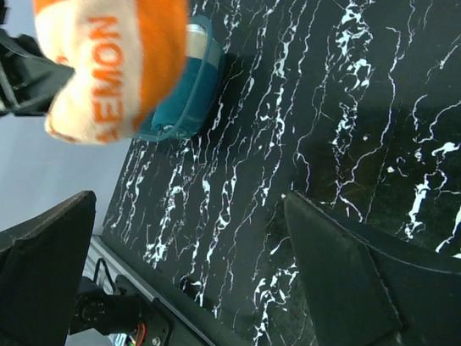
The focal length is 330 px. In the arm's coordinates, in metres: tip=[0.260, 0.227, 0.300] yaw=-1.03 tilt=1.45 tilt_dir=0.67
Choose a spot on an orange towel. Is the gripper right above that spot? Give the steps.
Orange towel: pixel (111, 13)
Going straight down, the gripper lands at: (412, 274)
Offset right in the image ≈ -0.100 m
Offset up in the image ≈ 0.219 m
Image right, in the arm's axes = (cos(yaw), sin(yaw)) = (cos(-1.03), sin(-1.03)) = (0.515, -0.857)
Image up, in the arm's axes = (-sin(yaw), cos(yaw)) = (0.857, 0.515)
Move = offset right × image right + offset up × image up = -0.100 × (0.515, -0.857) + 0.219 × (0.857, 0.515) = (0.136, 0.198) m
Goal = tip + move = (0.260, 0.227) + (0.136, 0.198) = (0.396, 0.425) m
Length of the move = √(0.136² + 0.198²) = 0.240 m
Lined up (within 0.02 m)? 0.240 ≥ 0.02, so no
